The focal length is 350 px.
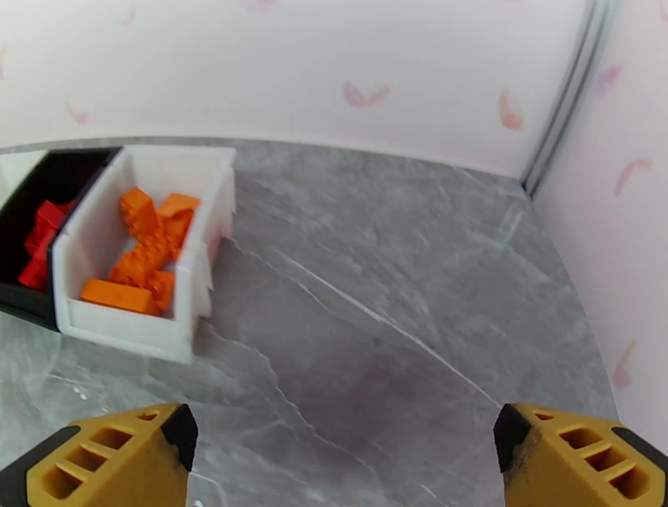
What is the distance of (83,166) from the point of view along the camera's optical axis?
0.28m

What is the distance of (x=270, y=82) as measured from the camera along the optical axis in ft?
1.40

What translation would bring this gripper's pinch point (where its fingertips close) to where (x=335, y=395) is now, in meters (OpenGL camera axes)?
(-0.008, -0.052, -0.147)

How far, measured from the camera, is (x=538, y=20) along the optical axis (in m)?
0.34

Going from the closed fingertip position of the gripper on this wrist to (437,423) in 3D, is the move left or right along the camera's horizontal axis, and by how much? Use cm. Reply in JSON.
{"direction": "right", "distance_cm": 6.8}

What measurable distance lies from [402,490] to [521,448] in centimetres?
15.9

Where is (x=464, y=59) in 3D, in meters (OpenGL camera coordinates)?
(0.167, 0.269, -0.404)

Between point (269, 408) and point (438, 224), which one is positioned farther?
point (438, 224)

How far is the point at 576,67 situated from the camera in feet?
1.21

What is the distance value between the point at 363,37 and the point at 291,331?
14.47 inches

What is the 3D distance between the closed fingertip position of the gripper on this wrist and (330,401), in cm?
15.4

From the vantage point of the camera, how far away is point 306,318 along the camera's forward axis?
0.28 metres

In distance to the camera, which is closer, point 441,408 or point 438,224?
point 441,408

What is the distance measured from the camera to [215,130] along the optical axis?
0.47 m

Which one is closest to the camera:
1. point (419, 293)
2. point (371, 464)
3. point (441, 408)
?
point (371, 464)

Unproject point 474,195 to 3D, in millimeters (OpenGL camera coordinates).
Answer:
(177, 80, -447)

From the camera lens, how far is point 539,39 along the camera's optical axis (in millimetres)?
365

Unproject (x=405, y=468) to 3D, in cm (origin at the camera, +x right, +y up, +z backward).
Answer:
(4.2, -14.6, -20.4)

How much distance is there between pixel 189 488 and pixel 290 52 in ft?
1.57

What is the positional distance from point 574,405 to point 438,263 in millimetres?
204

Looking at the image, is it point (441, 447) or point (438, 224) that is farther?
point (438, 224)

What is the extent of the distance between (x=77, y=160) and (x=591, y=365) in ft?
1.90

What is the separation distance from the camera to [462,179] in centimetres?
47.0

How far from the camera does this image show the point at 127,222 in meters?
0.28

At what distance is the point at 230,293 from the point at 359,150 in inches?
11.23

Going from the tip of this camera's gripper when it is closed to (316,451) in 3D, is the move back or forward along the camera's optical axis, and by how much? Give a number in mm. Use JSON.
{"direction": "forward", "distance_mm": 116}

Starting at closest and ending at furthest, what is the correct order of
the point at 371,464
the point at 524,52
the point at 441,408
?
1. the point at 371,464
2. the point at 441,408
3. the point at 524,52
